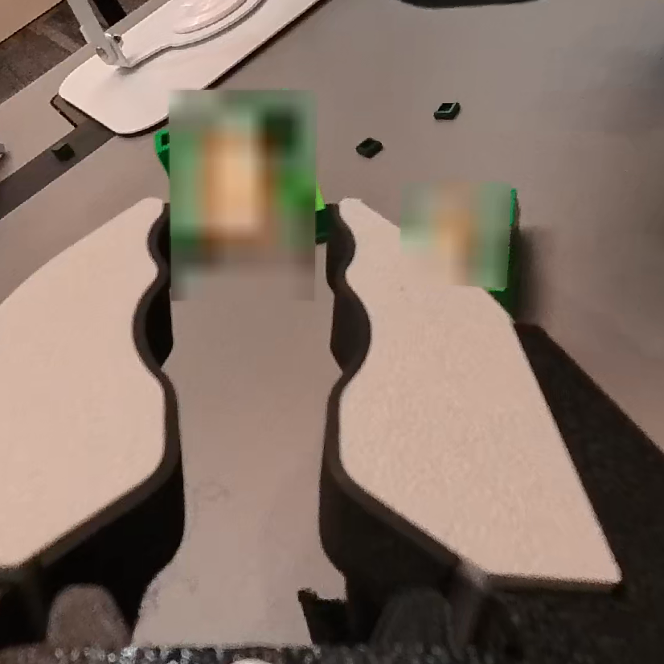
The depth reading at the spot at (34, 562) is 6.3 cm.
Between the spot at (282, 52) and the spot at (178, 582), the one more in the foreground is the spot at (178, 582).
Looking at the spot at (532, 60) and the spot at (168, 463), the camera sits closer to the spot at (168, 463).
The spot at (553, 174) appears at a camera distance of 22.2 cm.
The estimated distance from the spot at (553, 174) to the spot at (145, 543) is 19.1 cm.
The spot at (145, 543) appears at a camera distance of 7.3 cm.
